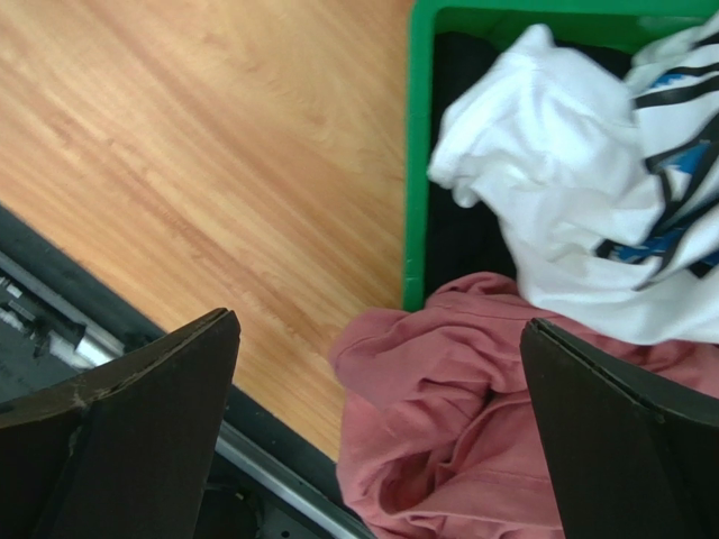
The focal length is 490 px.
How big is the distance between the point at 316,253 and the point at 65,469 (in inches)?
9.95

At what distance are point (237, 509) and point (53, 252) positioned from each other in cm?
21.1

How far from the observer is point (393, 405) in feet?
0.76

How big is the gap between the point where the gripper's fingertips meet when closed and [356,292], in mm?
181

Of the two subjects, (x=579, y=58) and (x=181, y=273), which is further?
(x=181, y=273)

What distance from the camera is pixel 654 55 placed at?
246 millimetres

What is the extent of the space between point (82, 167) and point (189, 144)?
6.6 cm

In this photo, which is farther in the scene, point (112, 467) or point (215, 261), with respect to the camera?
point (215, 261)

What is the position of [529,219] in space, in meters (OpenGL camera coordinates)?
(0.079, 0.023, -0.221)

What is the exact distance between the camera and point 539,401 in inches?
5.04

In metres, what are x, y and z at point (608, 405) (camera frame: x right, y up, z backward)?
(0.047, -0.026, -0.089)

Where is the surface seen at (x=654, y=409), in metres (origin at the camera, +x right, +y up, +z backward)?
(0.047, -0.022, -0.074)

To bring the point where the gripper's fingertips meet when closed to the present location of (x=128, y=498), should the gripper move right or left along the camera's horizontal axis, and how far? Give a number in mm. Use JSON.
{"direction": "left", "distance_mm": 48}

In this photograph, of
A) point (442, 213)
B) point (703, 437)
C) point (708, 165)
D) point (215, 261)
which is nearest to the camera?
point (703, 437)

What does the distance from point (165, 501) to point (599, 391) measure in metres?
0.09

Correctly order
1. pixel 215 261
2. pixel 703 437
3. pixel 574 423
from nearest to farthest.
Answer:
pixel 703 437
pixel 574 423
pixel 215 261

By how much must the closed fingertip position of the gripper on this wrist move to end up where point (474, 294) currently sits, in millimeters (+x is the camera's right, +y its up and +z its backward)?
(51, 4, -88)

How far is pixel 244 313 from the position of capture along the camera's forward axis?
13.02 inches

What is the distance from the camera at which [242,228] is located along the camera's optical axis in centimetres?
31.4

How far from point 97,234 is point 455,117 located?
23.2 cm

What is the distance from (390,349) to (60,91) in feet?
0.80

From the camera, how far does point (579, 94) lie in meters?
0.22

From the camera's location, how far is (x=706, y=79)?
20.6 centimetres

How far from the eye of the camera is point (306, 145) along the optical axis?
0.30 metres

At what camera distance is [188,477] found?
11.4cm

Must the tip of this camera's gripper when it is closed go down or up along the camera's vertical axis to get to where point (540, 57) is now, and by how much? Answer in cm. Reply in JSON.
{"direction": "up", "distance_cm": 11.3}
